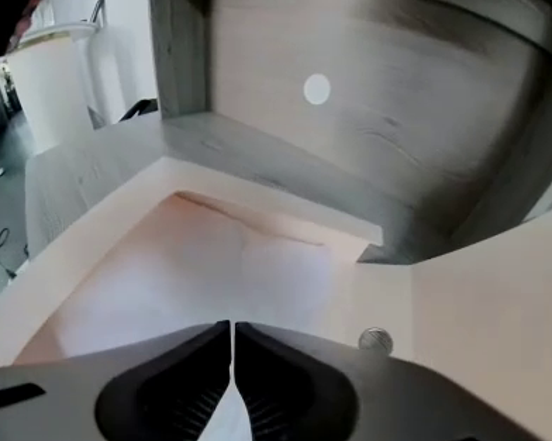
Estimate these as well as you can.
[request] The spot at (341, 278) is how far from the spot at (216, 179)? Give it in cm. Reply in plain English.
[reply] distance from the spot at (216, 179) to the spot at (341, 278) is roughly 15.8 cm
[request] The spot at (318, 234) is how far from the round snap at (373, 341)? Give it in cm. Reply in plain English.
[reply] distance from the round snap at (373, 341) to the spot at (318, 234) is roughly 10.8 cm
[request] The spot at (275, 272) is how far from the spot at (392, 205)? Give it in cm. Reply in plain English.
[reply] distance from the spot at (392, 205) to the spot at (275, 272) is roughly 24.1 cm
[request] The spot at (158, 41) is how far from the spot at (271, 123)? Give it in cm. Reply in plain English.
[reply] distance from the spot at (271, 123) to the spot at (158, 41) is roughly 30.6 cm
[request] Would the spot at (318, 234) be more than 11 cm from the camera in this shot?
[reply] Yep
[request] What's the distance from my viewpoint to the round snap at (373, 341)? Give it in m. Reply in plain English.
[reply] The round snap at (373, 341) appears at a camera distance of 0.172 m.
